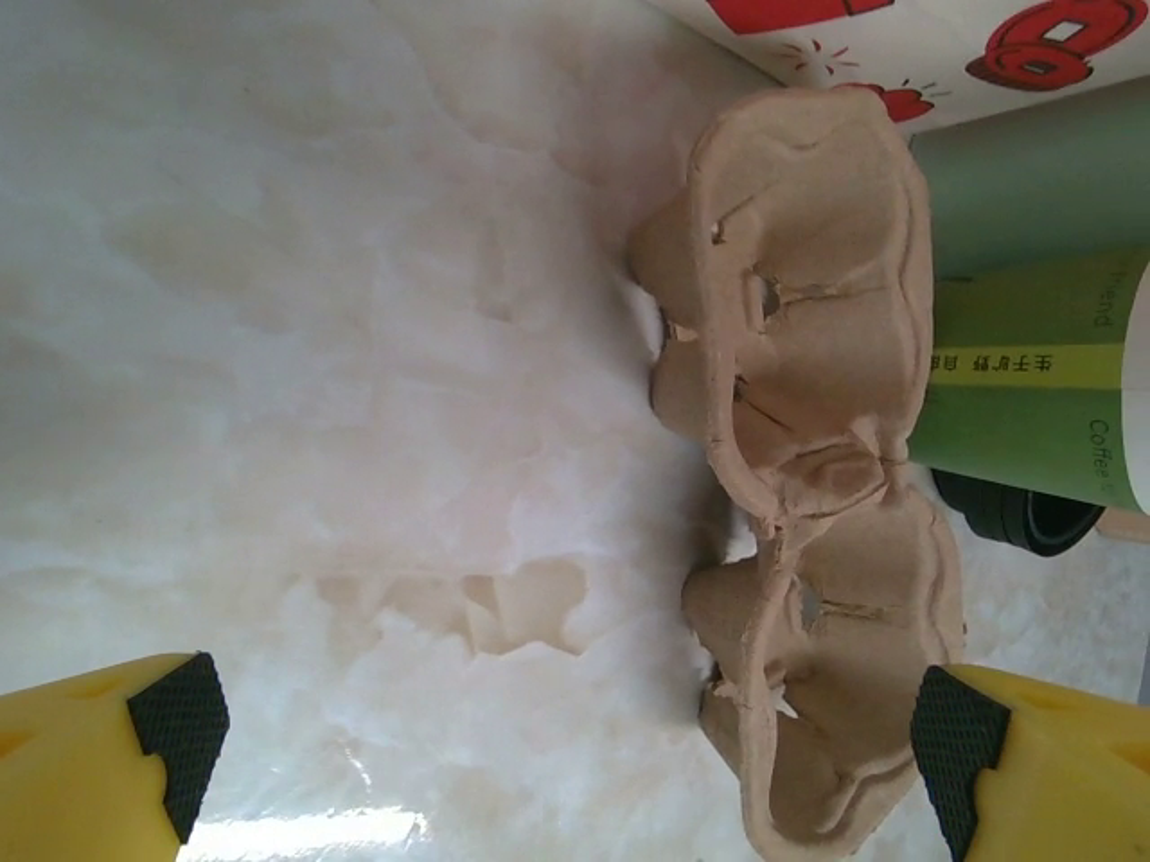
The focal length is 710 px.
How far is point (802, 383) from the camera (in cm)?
21.4
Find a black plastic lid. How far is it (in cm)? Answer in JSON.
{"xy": [1035, 521], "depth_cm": 29.1}
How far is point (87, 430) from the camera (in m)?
0.127
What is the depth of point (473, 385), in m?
0.173
